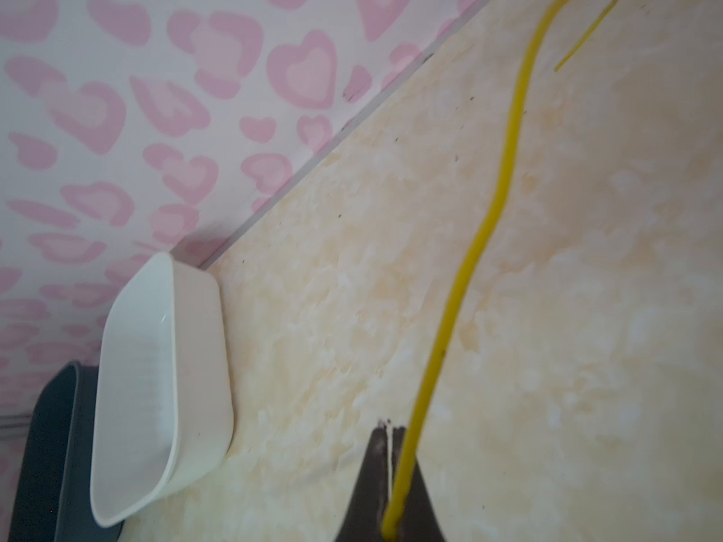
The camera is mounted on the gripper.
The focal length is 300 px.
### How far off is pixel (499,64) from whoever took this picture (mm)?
250 millimeters from the camera.

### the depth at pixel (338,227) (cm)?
31.5 centimeters, roughly.

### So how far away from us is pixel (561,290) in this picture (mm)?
It's 184 millimeters away.

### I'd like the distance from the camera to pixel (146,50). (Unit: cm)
27.4 centimeters, roughly.

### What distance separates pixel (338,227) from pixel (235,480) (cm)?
Around 25.8 centimeters.

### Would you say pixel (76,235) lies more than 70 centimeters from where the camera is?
no

